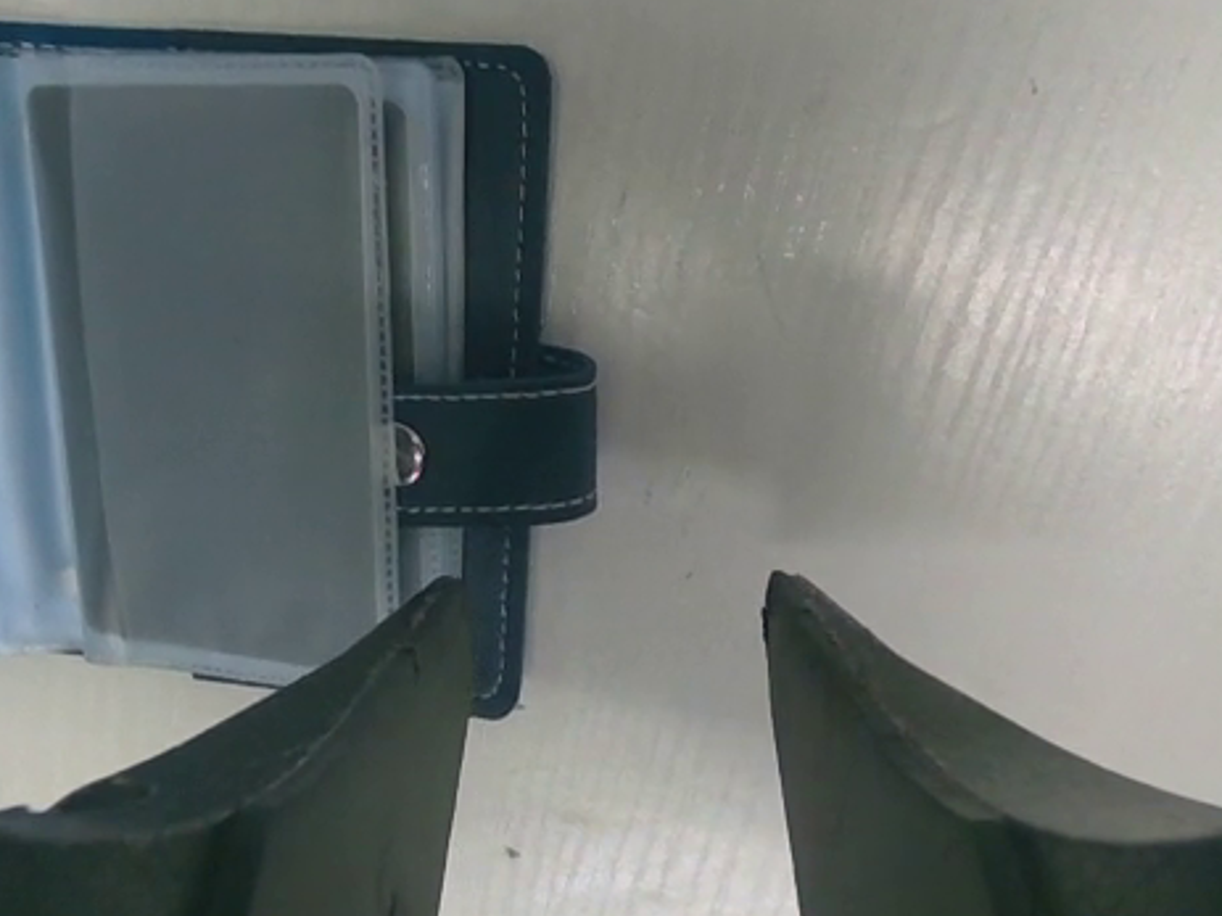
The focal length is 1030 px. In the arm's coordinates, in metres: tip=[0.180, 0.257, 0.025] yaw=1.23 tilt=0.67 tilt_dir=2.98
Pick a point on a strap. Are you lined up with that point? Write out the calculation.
Strap: at (500, 436)
Spot straight below the gripper: (630, 574)
Offset right in the image: about -0.015 m
Offset up in the image: about 0.024 m
Image right, in the arm's axes = (cos(yaw), sin(yaw)) = (cos(1.23), sin(1.23)) = (0.334, 0.942)
Image up, in the arm's axes = (-sin(yaw), cos(yaw)) = (-0.942, 0.334)
Move = offset right * image right + offset up * image up = -0.015 * (0.334, 0.942) + 0.024 * (-0.942, 0.334) = (-0.028, -0.006) m
Goal = tip + move = (0.180, 0.257) + (-0.028, -0.006) = (0.152, 0.251) m
Distance to move = sqrt((-0.028)^2 + (-0.006)^2) = 0.029 m
Lined up (within 0.02 m)? 0.029 >= 0.02, so no
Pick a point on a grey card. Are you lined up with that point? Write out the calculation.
Grey card: at (217, 357)
Spot straight below the gripper: (630, 574)
Offset right in the image: about -0.057 m
Offset up in the image: about 0.035 m
Image right, in the arm's axes = (cos(yaw), sin(yaw)) = (cos(1.23), sin(1.23)) = (0.334, 0.942)
Image up, in the arm's axes = (-sin(yaw), cos(yaw)) = (-0.942, 0.334)
Move = offset right * image right + offset up * image up = -0.057 * (0.334, 0.942) + 0.035 * (-0.942, 0.334) = (-0.052, -0.042) m
Goal = tip + move = (0.180, 0.257) + (-0.052, -0.042) = (0.128, 0.215) m
Distance to move = sqrt((-0.052)^2 + (-0.042)^2) = 0.067 m
Lined up (within 0.02 m)? 0.067 >= 0.02, so no
